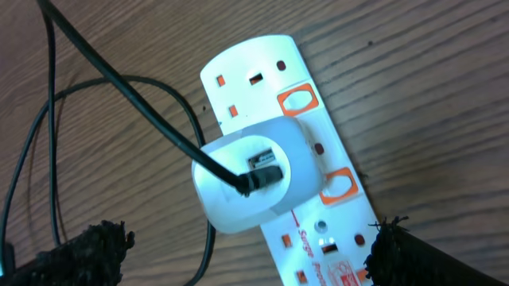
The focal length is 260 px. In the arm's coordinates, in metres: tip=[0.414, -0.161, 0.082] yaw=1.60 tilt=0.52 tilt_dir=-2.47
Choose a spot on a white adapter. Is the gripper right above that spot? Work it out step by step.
White adapter: pixel (271, 143)
Spot straight below the gripper: (272, 213)
Gap right in the picture ≈ -0.001 m
Gap up in the picture ≈ 0.033 m
Picture right, in the arm's axes = (cos(yaw), sin(yaw)) = (cos(1.60), sin(1.60)) = (-0.029, 1.000)
Picture up, in the arm's axes = (-sin(yaw), cos(yaw)) = (-1.000, -0.029)
Move = gap right * picture right + gap up * picture up = -0.001 * (-0.029, 1.000) + 0.033 * (-1.000, -0.029) = (-0.033, -0.002) m
Target = tip + move = (0.414, -0.161) + (-0.033, -0.002) = (0.381, -0.163) m
Distance to move = sqrt((-0.033)^2 + (-0.002)^2) = 0.033 m
Lined up (within 0.02 m)? 0.033 >= 0.02, so no
